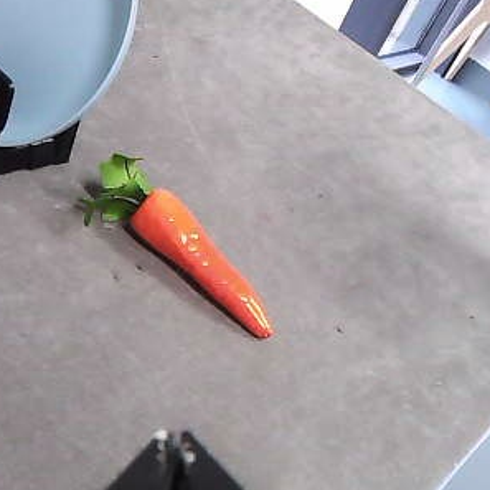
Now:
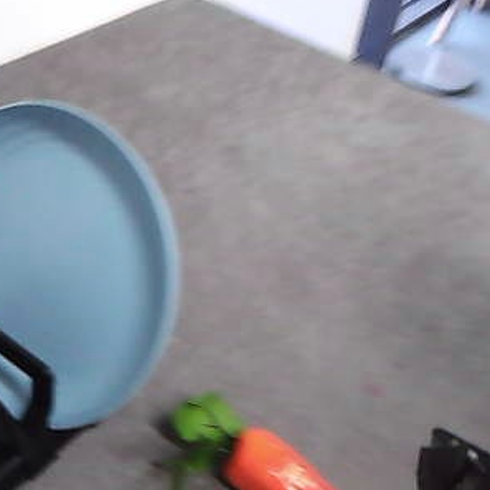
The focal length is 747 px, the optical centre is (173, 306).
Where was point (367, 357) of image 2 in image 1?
[267, 196]
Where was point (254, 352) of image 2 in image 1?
[178, 166]
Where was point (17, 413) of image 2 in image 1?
out of view
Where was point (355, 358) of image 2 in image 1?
[257, 194]
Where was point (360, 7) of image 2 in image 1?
[341, 16]
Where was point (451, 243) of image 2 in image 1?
[358, 151]
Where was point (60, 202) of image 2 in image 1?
out of view
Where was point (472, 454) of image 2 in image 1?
on the gripper
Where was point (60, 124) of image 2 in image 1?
out of view
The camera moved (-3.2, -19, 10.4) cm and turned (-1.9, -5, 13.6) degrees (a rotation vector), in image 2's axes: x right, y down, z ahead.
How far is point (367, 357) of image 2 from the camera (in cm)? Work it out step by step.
In image 1: (267, 196)
Lens distortion: small
Corrected for the turn = (267, 196) rotated by (1.9, 5, -13.6) degrees = (302, 142)
Parallax in y = 142 − 357 = -215 px
Pixels from centre = 142 − 306 = -164 px
Depth = (focal length × move down − pixels from centre × move ahead) / parallax = (747 × (-19) − (-164) × 10.4) / (-215) = (-14193 − (-1705.6)) / (-215) = -12487.4 / (-215) = 58.1 cm
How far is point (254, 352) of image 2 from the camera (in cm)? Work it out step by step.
In image 1: (178, 166)
Lens distortion: small
Corrected for the turn = (178, 166) rotated by (1.9, 5, -13.6) degrees = (207, 135)
Parallax in y = 135 − 352 = -217 px
Pixels from centre = 135 − 306 = -171 px
Depth = (focal length × move down − pixels from centre × move ahead) / parallax = (747 × (-19) − (-171) × 10.4) / (-217) = (-14193 − (-1778.4)) / (-217) = -12414.6 / (-217) = 57.2 cm
